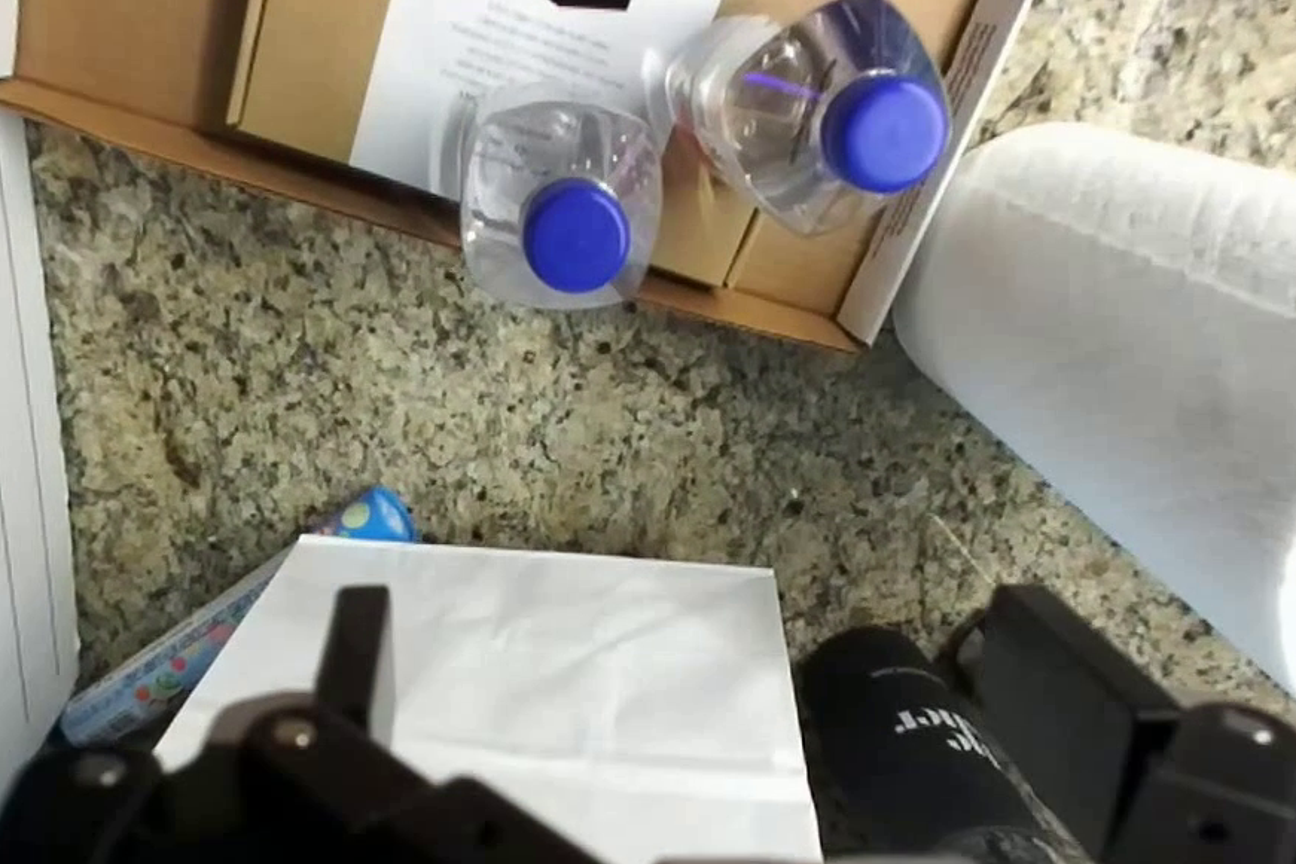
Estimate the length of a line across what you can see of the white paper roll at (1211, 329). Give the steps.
Physical size ≈ 14.0 cm
Opposite edges: (1153, 571), (1252, 166)
Size in pixels = √((1252 - 1153)² + (571 - 166)²) = 417 px
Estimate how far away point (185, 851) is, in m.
0.110
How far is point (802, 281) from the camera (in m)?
0.515
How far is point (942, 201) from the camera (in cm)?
48.0
